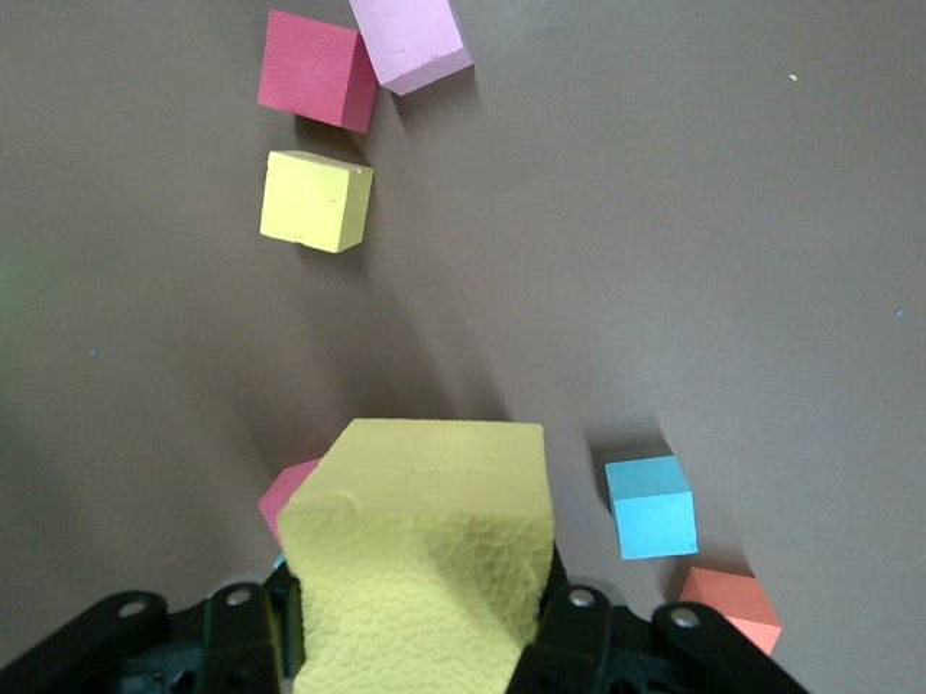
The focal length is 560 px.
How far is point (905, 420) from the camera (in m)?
0.457
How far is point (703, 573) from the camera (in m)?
0.521
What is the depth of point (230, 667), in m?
0.087
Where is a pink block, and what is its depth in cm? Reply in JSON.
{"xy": [316, 75], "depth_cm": 36.8}
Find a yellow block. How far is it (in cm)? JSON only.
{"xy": [316, 195], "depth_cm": 39.0}
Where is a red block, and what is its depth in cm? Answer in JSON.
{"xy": [738, 596], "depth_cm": 49.3}
